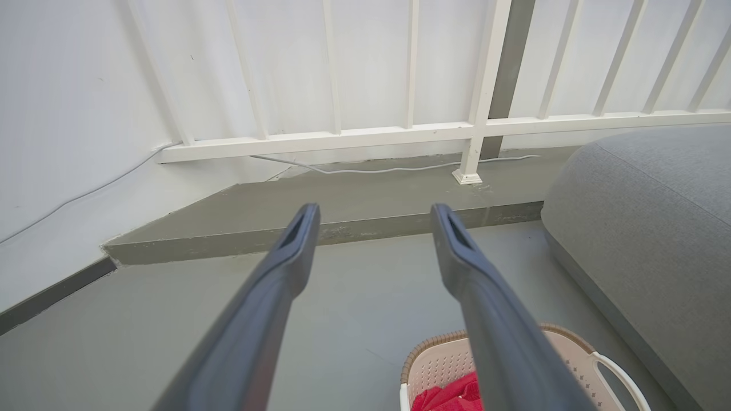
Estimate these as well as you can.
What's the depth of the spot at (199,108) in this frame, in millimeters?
720 mm

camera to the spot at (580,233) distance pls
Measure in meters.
0.537 m

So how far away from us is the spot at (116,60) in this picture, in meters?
0.544 m

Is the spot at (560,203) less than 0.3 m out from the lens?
no

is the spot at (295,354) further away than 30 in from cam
no

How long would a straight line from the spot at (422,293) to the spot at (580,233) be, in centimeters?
34.2 cm

